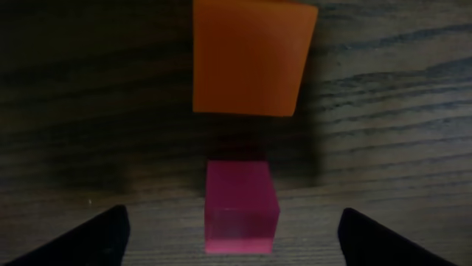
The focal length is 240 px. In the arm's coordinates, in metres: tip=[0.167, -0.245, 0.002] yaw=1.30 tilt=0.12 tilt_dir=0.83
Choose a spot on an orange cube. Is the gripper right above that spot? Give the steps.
Orange cube: pixel (253, 57)
Where the gripper would land: (231, 222)
Gap right in the picture: about 0.005 m
Gap up in the picture: about 0.067 m
Picture right, in the arm's axes = (cos(yaw), sin(yaw)) = (cos(1.30), sin(1.30)) = (0.267, 0.964)
Picture up, in the arm's axes = (-sin(yaw), cos(yaw)) = (-0.964, 0.267)
Move = gap right * picture right + gap up * picture up = 0.005 * (0.267, 0.964) + 0.067 * (-0.964, 0.267) = (-0.063, 0.023) m
New position = tip + move = (0.167, -0.245) + (-0.063, 0.023) = (0.104, -0.222) m
Length of the move = sqrt((-0.063)^2 + 0.023^2) = 0.067 m
Lined up (within 0.02 m)? 0.067 >= 0.02, so no
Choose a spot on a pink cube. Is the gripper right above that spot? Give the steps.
Pink cube: pixel (241, 207)
Where the gripper would land: (231, 222)
Gap right in the picture: about 0.004 m
Gap up in the picture: about 0.017 m
Picture right, in the arm's axes = (cos(yaw), sin(yaw)) = (cos(1.30), sin(1.30)) = (0.267, 0.964)
Picture up, in the arm's axes = (-sin(yaw), cos(yaw)) = (-0.964, 0.267)
Move = gap right * picture right + gap up * picture up = 0.004 * (0.267, 0.964) + 0.017 * (-0.964, 0.267) = (-0.015, 0.008) m
New position = tip + move = (0.167, -0.245) + (-0.015, 0.008) = (0.152, -0.237) m
Length of the move = sqrt((-0.015)^2 + 0.008^2) = 0.017 m
Lined up (within 0.02 m)? 0.017 < 0.02, so yes
